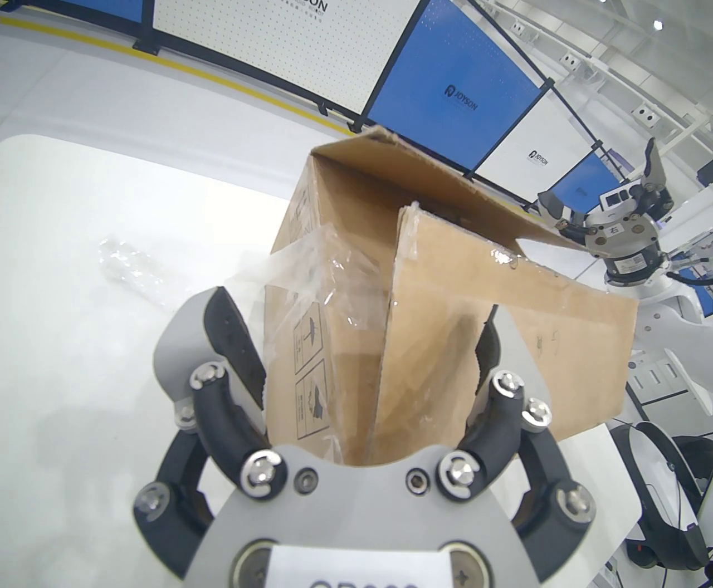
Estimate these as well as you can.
In the real scene, the spot at (579, 142) and the spot at (156, 275) are separated by 430.0 cm, point to point.
The spot at (156, 275) has a depth from the camera of 26.3 cm.
From the camera's viewpoint, the farther of the spot at (503, 151) and the spot at (151, 80) is the spot at (503, 151).
